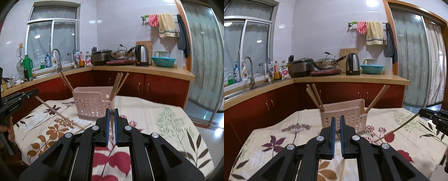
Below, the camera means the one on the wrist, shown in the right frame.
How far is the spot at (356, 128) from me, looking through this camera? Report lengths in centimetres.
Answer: 35.5 centimetres
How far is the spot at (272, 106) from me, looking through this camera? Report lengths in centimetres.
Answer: 70.4 centimetres
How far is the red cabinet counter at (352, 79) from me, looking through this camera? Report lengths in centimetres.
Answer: 78.0 centimetres
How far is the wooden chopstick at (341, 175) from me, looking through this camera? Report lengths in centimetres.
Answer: 19.1 centimetres
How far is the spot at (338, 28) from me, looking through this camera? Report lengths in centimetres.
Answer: 122.4 centimetres
